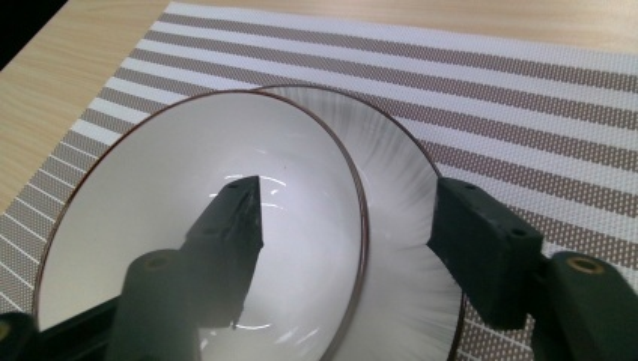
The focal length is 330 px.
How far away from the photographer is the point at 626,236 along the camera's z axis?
138 millimetres

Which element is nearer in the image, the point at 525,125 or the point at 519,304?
the point at 519,304

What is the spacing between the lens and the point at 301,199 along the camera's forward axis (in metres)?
0.174

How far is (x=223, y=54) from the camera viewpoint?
256 millimetres

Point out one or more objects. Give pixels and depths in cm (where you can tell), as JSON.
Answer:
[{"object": "small plate", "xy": [407, 226], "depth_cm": 14.9}, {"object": "striped mat", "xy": [527, 91], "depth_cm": 17.8}, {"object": "bowl", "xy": [187, 226]}]

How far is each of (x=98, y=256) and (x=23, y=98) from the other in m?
0.281

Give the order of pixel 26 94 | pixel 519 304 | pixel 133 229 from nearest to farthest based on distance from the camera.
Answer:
pixel 519 304
pixel 133 229
pixel 26 94

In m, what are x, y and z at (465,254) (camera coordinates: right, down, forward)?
(0.038, 0.019, 0.084)

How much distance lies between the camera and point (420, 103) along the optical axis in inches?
7.54

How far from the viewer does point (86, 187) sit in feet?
0.413

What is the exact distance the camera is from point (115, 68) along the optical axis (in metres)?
0.285

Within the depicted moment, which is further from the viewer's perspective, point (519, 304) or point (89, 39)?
point (89, 39)

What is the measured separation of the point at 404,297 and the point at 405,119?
0.100 metres

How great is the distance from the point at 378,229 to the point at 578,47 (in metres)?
0.154

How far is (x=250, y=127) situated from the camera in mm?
132

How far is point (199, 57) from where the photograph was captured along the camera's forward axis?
0.262 metres

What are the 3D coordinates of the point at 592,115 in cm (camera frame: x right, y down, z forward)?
(13.8, -3.2, 16.4)

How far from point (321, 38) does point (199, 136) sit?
14.0cm
